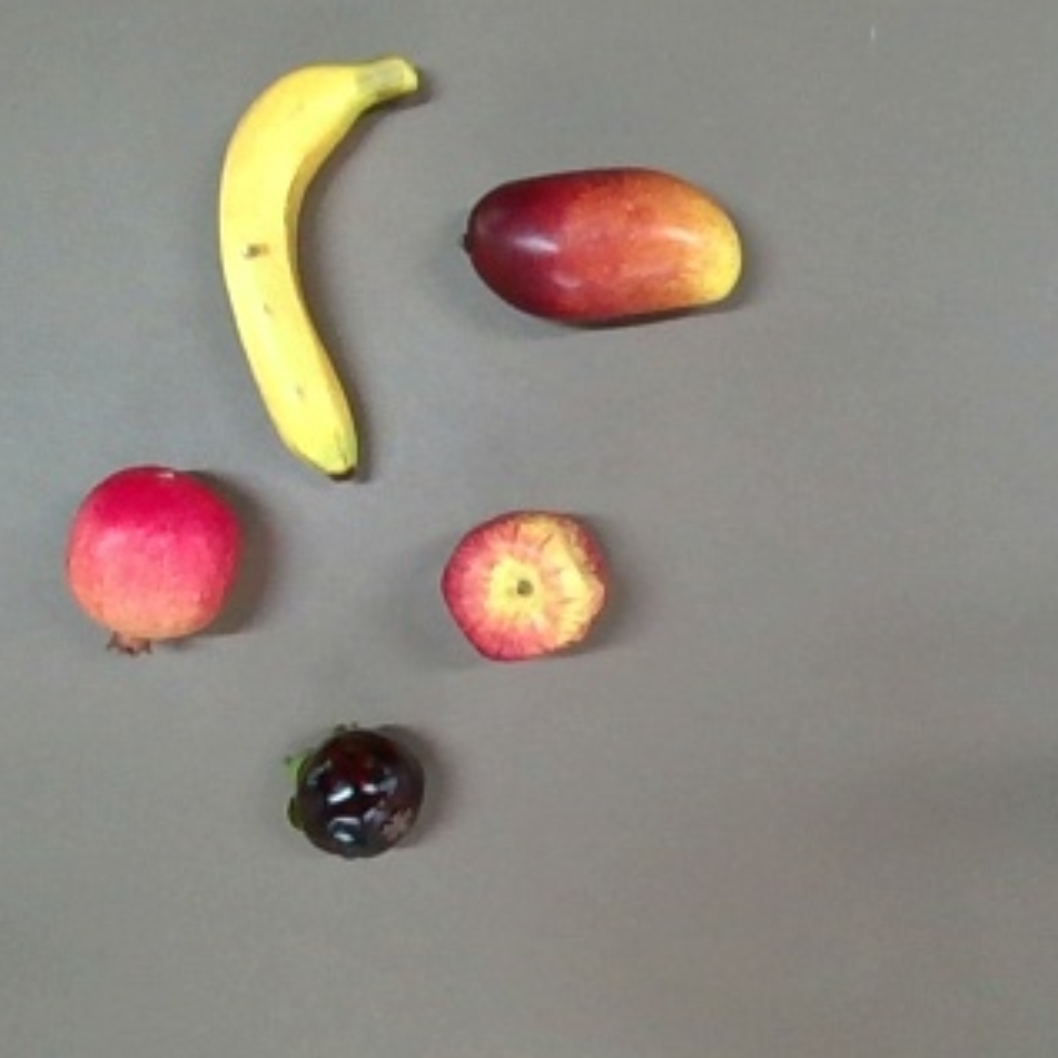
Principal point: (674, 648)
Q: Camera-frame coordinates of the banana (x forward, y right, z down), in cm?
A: [58.0, -17.4, -23.3]
